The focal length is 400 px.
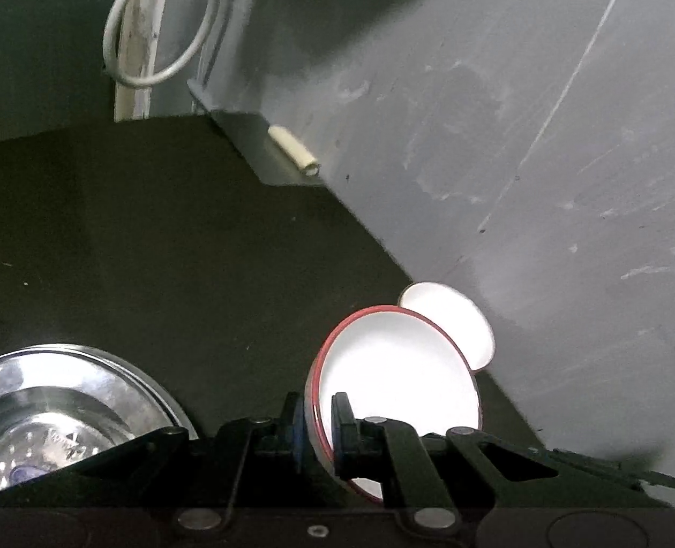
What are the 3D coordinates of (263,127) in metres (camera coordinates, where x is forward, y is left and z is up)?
(0.507, 0.097, 0.198)

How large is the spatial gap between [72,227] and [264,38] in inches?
14.80

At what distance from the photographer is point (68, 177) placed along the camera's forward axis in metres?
0.330

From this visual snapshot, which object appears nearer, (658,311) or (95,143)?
(658,311)

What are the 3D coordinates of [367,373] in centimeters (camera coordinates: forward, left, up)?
(18.0, -1.4, -4.6)

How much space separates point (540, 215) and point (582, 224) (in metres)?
0.036

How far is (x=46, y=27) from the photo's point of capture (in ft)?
2.113

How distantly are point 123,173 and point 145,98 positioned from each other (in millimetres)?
407

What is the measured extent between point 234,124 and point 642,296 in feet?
1.591

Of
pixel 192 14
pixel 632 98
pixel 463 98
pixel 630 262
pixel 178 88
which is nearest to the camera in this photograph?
pixel 632 98

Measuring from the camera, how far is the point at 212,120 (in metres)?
0.496

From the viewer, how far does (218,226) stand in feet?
1.152

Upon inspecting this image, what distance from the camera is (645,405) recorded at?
0.224m

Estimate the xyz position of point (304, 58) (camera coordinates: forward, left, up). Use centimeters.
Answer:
(43.9, 3.8, 26.5)

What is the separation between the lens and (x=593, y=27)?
0.647 ft

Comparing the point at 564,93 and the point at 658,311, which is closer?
the point at 658,311

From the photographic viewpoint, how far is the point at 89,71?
82.6 cm

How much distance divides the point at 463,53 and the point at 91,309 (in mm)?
352

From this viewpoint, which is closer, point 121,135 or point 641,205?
point 641,205

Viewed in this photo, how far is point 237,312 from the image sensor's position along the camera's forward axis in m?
0.291

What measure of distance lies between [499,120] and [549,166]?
0.183ft

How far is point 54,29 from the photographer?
0.666 meters

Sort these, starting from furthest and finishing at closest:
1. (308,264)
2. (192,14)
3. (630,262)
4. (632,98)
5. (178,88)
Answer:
1. (178,88)
2. (192,14)
3. (308,264)
4. (630,262)
5. (632,98)
